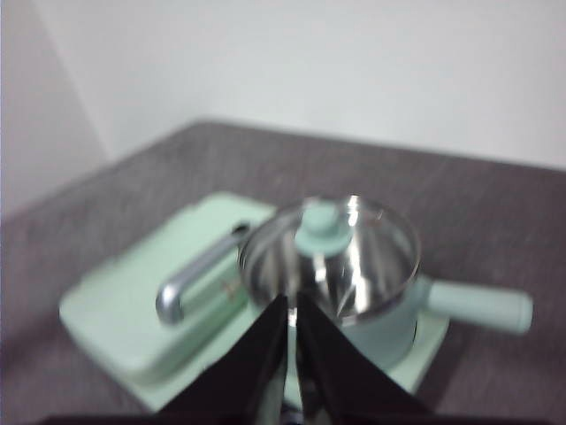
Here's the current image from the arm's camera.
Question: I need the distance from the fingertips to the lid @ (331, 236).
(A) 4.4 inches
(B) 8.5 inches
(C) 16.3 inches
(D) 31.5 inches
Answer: (B)

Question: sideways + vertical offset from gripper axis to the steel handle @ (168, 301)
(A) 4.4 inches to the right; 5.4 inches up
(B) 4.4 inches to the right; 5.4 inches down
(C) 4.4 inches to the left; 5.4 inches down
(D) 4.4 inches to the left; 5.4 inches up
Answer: (C)

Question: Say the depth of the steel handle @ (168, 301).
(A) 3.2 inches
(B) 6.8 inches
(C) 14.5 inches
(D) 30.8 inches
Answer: (C)

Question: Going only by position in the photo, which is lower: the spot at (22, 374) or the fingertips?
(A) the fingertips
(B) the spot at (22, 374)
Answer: (B)

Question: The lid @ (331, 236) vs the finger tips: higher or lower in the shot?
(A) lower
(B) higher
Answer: (B)

